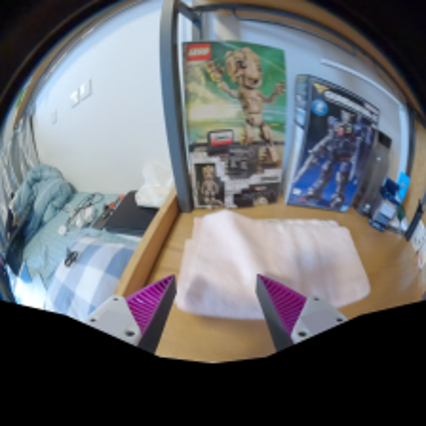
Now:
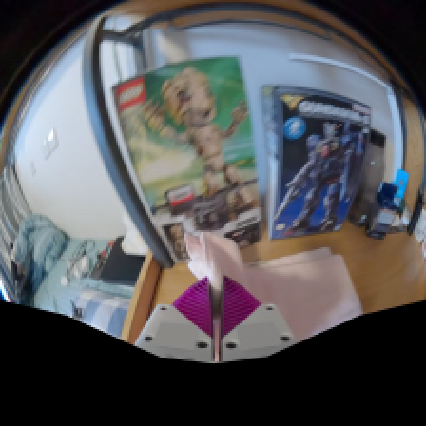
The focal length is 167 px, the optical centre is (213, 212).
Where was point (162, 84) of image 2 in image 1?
[226, 52]
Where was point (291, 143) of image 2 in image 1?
[316, 118]
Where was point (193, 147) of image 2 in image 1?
[240, 102]
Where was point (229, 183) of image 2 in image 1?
[262, 138]
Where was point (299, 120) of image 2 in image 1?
[323, 103]
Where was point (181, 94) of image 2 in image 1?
[239, 62]
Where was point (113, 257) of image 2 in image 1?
[122, 208]
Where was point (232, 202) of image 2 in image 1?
[262, 156]
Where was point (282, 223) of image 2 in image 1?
[299, 188]
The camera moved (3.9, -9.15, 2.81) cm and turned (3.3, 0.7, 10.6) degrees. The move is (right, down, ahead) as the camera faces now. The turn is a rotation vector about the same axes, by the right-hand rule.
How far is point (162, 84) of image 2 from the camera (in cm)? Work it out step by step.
In image 1: (226, 52)
Lens distortion: too large to triangulate
Depth by eye ~ 16.7 cm
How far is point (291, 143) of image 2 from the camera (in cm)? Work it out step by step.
In image 1: (316, 118)
Lens distortion: too large to triangulate
Depth by eye ~ 20.5 cm
